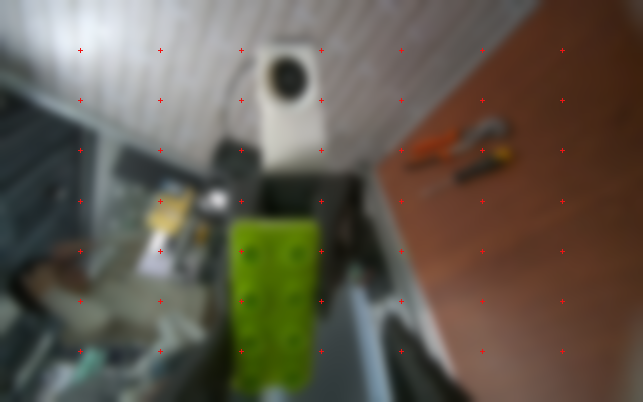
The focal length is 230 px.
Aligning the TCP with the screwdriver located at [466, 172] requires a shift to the right.
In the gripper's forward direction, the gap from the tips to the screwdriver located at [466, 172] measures 32.7 cm.
